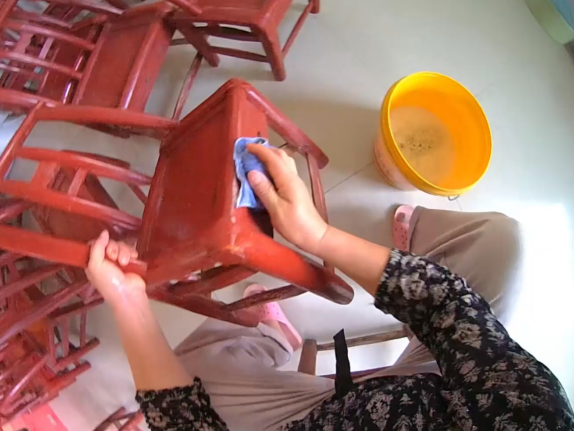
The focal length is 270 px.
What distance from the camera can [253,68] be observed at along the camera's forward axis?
2.794 feet

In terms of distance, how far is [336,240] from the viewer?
1.052 ft

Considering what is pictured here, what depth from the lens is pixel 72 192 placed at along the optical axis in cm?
37.8

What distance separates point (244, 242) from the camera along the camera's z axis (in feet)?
0.919

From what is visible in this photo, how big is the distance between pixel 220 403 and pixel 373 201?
2.135ft

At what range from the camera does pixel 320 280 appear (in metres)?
0.387

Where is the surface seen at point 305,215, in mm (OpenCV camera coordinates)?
(21, 0, 312)

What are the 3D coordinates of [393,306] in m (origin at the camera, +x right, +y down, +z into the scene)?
(0.137, 0.110, 0.307)

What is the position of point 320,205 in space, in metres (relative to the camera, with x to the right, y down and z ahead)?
(0.066, -0.019, 0.527)

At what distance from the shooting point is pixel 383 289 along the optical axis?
0.309 m

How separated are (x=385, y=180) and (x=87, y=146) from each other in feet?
3.807

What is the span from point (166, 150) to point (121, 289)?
32.3 cm

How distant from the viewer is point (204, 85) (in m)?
0.778

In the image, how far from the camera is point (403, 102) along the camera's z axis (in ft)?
2.128

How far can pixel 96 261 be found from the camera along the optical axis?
0.290 meters
